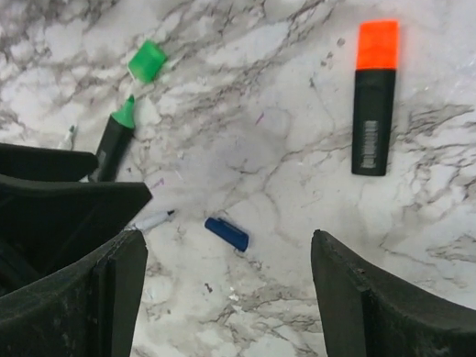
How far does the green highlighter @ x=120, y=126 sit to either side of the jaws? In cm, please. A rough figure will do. 11 cm left
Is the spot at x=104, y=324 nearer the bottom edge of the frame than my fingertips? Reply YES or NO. YES
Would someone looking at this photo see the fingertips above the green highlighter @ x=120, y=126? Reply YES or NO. NO
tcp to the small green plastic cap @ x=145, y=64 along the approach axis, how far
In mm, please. Approx. 232 mm
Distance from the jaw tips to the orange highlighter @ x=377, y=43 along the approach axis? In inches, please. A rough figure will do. Approx. 7 in
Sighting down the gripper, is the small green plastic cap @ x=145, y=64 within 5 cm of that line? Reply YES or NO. NO
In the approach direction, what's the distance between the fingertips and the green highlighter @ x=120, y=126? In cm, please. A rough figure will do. Approx. 20 cm
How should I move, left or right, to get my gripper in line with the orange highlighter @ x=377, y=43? Right
